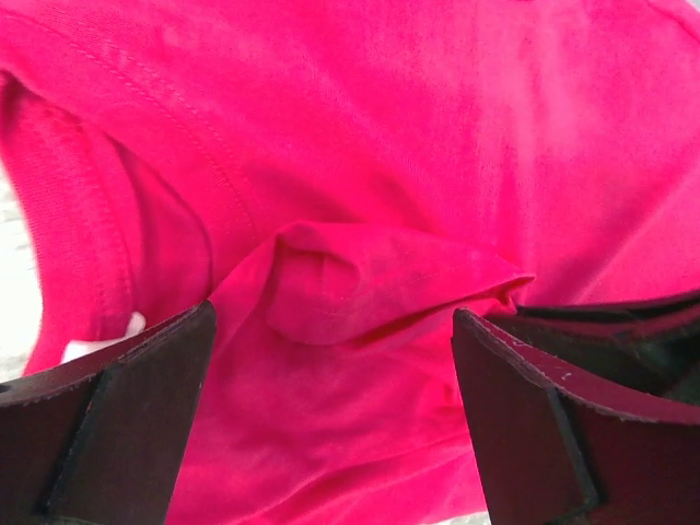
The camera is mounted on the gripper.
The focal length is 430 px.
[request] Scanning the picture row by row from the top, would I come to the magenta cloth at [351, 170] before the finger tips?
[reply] Yes.
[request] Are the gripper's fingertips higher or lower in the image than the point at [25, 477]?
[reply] Higher.
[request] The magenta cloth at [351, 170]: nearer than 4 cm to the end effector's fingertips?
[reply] No.
